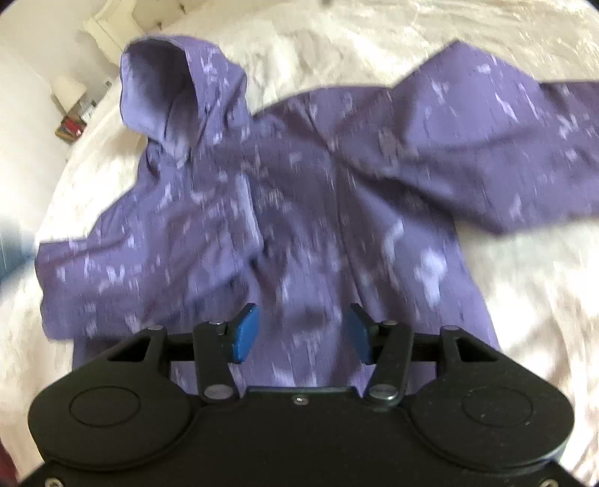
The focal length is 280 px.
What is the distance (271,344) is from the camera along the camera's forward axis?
0.20m

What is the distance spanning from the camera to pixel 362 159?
207mm

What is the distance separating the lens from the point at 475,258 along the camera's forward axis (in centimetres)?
17.3

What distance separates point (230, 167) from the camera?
0.28m

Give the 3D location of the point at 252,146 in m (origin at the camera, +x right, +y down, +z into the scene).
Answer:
(-0.054, -0.109, 0.276)

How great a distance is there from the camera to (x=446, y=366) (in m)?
0.07

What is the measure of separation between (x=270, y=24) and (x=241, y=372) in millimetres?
714

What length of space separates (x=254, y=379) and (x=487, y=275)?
0.18 m

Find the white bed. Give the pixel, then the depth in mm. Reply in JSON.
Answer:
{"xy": [517, 285], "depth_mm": 151}

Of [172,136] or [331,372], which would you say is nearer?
[331,372]

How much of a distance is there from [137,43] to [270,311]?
426 mm

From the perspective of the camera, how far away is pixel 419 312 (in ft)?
0.54

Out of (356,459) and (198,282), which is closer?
(356,459)

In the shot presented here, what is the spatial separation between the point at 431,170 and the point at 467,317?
0.332ft

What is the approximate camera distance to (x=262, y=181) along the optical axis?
25.6cm

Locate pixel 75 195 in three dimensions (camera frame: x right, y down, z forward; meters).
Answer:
(-0.576, -0.137, 0.519)

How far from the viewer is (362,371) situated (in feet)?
0.55

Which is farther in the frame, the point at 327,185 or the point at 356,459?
the point at 327,185
